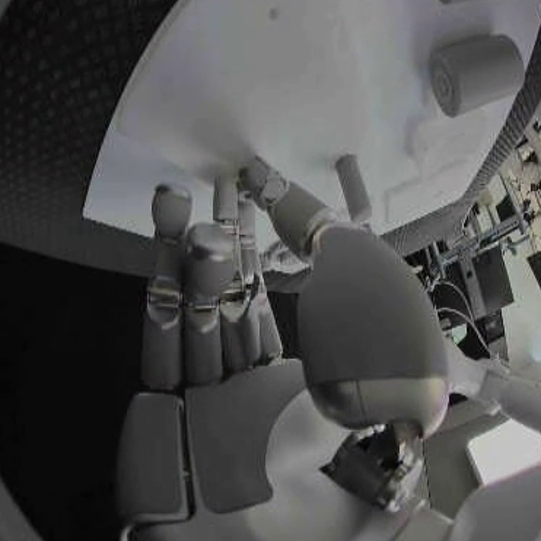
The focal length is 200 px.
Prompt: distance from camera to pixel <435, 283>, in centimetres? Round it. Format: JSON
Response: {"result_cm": 90}

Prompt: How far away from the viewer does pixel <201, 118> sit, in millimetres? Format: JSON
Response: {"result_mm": 82}

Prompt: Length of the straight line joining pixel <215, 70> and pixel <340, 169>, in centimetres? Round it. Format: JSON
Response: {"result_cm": 10}

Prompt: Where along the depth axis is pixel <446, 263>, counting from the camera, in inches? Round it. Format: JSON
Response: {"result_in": 35}

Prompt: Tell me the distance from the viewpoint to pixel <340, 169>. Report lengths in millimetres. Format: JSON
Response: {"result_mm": 123}

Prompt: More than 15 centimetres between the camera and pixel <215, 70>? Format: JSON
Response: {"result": false}

